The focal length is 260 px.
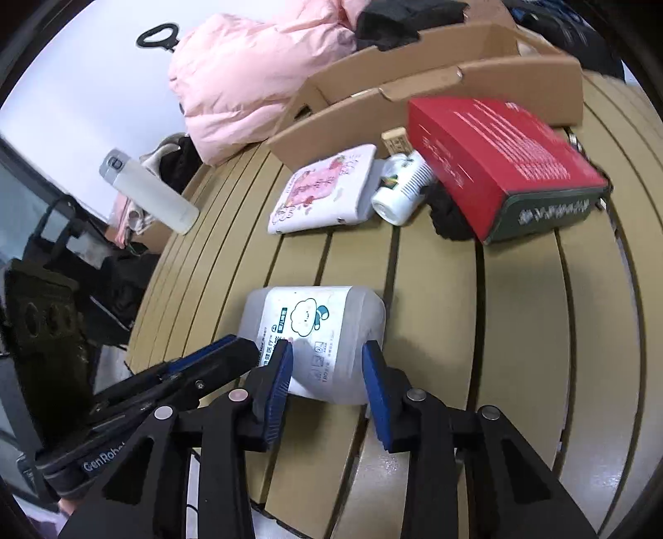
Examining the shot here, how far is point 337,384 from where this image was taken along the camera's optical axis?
4.19 inches

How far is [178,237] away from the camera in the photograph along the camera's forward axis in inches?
17.70

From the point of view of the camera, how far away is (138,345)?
0.363 m

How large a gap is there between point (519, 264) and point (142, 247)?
4.188 ft

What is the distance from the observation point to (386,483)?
103 mm

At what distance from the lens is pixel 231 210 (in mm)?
345

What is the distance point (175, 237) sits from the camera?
46.3 centimetres

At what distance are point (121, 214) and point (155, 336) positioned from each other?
1257mm

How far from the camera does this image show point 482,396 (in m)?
0.101

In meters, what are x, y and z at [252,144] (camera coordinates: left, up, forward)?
(0.153, 0.282, 0.458)

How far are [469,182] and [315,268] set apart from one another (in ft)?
0.430

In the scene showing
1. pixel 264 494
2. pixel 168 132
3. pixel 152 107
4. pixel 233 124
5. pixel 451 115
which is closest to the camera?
pixel 451 115

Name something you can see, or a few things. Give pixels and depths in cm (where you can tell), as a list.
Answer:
- open cardboard box (435, 83)
- red box (497, 162): 8.4 cm
- small white bottle (400, 193): 15.2 cm
- pink-printed pack (323, 189): 18.8 cm

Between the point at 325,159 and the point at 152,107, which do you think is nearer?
the point at 325,159

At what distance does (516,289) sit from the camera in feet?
0.369

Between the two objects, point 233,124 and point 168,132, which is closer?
point 233,124

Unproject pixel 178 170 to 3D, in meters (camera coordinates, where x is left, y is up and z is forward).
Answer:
(0.442, 0.326, 0.614)

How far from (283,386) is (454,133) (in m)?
0.140
